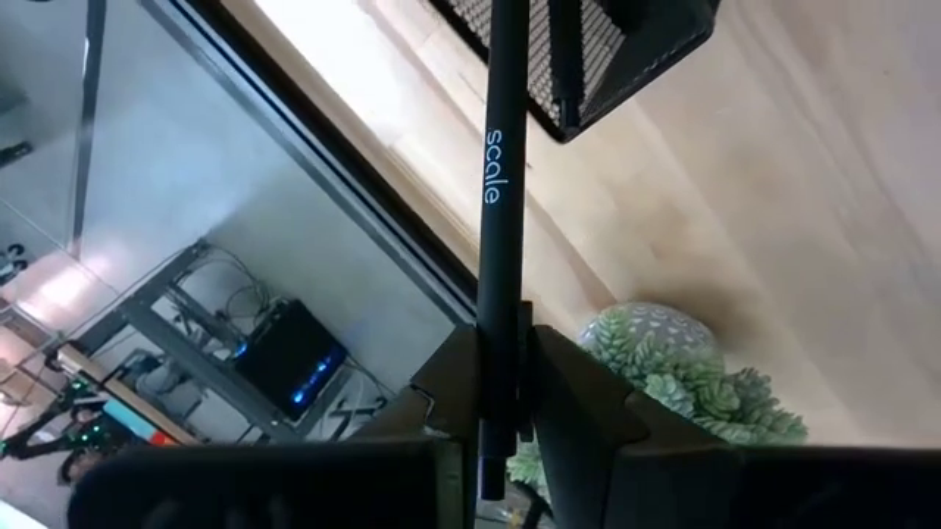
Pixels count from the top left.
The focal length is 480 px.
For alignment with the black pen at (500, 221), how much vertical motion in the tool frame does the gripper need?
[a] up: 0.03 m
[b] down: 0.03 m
[a]

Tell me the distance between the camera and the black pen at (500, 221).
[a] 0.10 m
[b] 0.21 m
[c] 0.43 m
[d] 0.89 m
[a]

